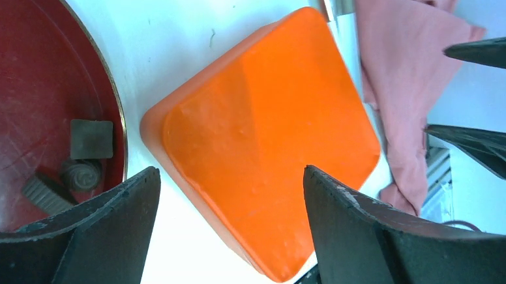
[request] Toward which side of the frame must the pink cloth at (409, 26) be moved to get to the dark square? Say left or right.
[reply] Left.
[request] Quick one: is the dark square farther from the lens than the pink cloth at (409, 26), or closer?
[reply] Closer.
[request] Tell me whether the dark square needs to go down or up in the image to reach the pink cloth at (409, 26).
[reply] Up.
